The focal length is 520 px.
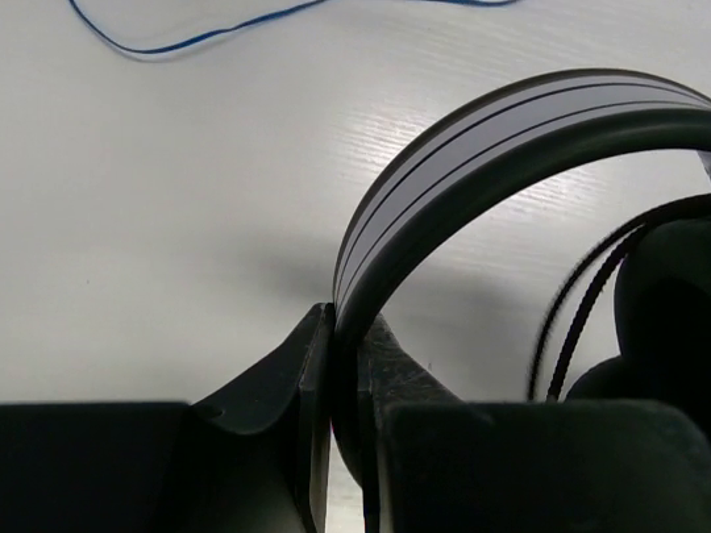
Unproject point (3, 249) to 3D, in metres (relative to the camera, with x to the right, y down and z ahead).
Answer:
(-0.169, -0.008, 0.249)

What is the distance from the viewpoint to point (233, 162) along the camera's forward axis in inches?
10.36

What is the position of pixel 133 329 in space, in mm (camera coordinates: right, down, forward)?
(-110, 31, 258)

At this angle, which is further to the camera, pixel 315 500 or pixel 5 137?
pixel 5 137

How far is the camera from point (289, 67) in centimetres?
26.6

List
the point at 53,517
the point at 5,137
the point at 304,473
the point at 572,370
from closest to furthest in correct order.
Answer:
the point at 53,517, the point at 304,473, the point at 5,137, the point at 572,370

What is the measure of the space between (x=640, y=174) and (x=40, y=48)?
0.327 m

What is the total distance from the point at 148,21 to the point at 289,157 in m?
0.096

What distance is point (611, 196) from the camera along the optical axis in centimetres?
29.2

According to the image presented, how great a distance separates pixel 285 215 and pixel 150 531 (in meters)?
0.237

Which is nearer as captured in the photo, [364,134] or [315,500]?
[315,500]

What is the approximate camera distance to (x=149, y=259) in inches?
10.17

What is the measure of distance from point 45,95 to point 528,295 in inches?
10.60

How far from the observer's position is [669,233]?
0.162 m

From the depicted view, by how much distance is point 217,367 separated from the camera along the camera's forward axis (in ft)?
0.865

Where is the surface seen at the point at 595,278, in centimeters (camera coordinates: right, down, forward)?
(13.7, 0.7, 28.9)

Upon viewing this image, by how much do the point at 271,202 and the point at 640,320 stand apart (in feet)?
0.578

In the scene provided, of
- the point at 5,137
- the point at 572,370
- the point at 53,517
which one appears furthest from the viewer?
the point at 572,370

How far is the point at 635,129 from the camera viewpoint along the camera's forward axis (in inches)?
3.72

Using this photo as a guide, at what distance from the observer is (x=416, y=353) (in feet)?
0.911

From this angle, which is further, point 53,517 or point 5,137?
point 5,137

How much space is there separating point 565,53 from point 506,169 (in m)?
0.233

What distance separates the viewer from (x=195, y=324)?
0.262 meters
